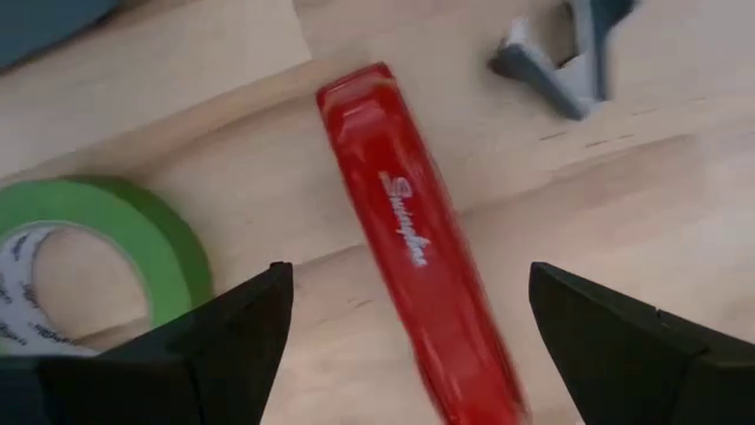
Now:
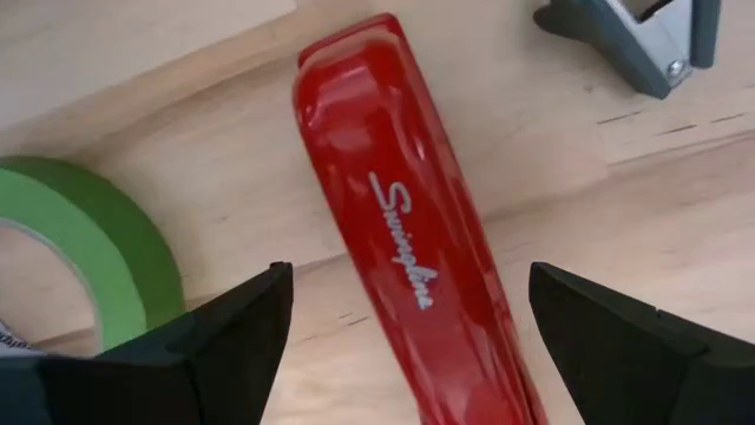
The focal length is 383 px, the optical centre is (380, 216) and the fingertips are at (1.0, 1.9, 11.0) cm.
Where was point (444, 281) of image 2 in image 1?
[435, 249]
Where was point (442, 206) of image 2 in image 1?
[430, 195]
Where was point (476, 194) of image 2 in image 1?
[453, 195]
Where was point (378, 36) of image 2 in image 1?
[381, 81]
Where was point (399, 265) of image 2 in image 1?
[401, 234]
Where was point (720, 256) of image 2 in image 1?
[636, 239]
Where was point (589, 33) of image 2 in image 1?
[527, 76]
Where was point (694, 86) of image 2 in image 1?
[601, 114]
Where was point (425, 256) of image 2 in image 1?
[421, 229]
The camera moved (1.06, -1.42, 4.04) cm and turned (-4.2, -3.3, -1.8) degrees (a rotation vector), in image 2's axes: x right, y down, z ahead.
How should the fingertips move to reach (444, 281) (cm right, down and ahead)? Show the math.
In image 1: (435, 249)
Lens distortion: small
Corrected for the turn = (435, 249) rotated by (4.2, 3.3, 1.8) degrees = (457, 223)
Parallax in y = 223 - 281 = -58 px
Pixels from centre = 223 - 216 = 7 px
Depth = (focal length · move down - pixels from centre · move ahead) / parallax = (383 · (-1.42) - 7 · 4.04) / (-58) = (-543.86 - 28.28) / (-58) = -572.14 / (-58) = 9.9 cm
Right of the camera = (x - centre x) · depth / focal length = (444 - 380) · 9.9 / 383 = 1.7 cm
Down from the camera = (y - centre y) · depth / focal length = (281 - 216) · 9.9 / 383 = 1.7 cm
From the fingertips = (right, down, depth) - fingertips = (1.7, 1.7, 9.9) - (1.0, 1.9, 11.0) = (0.7, -0.2, -1.1) cm
Would the fingertips close on that exact spot? yes
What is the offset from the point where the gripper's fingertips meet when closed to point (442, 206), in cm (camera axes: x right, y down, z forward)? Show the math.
In image 1: (430, 195)
Lens distortion: small
Corrected for the turn = (430, 195) rotated by (4.2, 3.3, 1.8) degrees = (454, 168)
Parallax in y = 168 - 206 = -38 px
Pixels from centre = 168 - 216 = -48 px
Depth = (focal length · move down - pixels from centre · move ahead) / parallax = (383 · (-1.42) - (-48) · 4.04) / (-38) = (-543.86 - (-193.92)) / (-38) = -349.94 / (-38) = 9.2 cm
Right of the camera = (x - centre x) · depth / focal length = (442 - 380) · 9.2 / 383 = 1.5 cm
Down from the camera = (y - centre y) · depth / focal length = (206 - 216) · 9.2 / 383 = -0.2 cm
From the fingertips = (right, down, depth) - fingertips = (1.5, -0.2, 9.2) - (1.0, 1.9, 11.0) = (0.5, -2.1, -1.8) cm
Would the fingertips close on that exact spot? no
